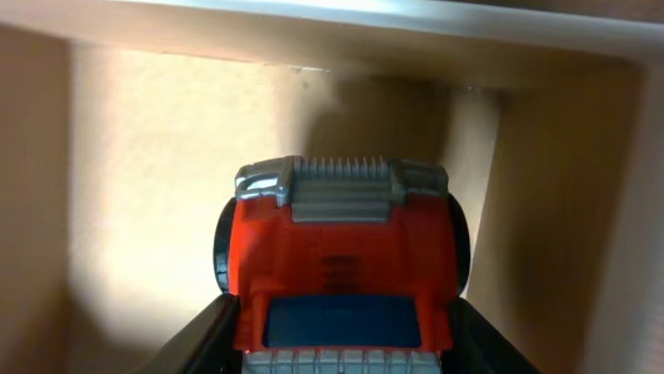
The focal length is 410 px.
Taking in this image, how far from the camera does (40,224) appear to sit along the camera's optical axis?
166 mm

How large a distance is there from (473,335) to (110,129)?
0.170m

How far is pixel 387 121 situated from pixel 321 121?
0.027m

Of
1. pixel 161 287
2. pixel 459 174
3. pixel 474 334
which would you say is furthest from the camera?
pixel 161 287

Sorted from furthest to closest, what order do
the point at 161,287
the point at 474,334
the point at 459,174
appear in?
the point at 161,287 > the point at 459,174 > the point at 474,334

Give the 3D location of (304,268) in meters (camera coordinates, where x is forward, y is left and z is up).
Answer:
(0.086, 0.006, -0.017)

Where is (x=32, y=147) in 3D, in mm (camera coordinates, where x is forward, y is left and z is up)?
(156, 114, 15)

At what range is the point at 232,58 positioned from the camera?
0.165 m

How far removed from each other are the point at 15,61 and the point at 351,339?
0.151 meters

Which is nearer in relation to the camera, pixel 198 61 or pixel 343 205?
pixel 343 205

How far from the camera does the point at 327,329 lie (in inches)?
3.04

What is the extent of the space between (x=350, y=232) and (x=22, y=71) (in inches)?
5.47

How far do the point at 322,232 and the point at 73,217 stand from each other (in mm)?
150

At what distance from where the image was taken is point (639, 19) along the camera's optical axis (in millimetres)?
144

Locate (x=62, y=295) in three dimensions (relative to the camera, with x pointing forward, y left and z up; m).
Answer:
(0.186, 0.122, -0.049)

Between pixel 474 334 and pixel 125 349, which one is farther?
pixel 125 349

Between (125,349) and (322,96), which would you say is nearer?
(322,96)

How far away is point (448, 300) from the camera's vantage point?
0.085m

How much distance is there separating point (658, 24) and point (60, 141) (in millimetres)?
236

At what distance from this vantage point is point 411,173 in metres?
0.095

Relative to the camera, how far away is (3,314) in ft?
0.509

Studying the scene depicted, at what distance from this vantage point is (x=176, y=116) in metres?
0.174

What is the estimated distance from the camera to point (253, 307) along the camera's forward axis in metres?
0.083
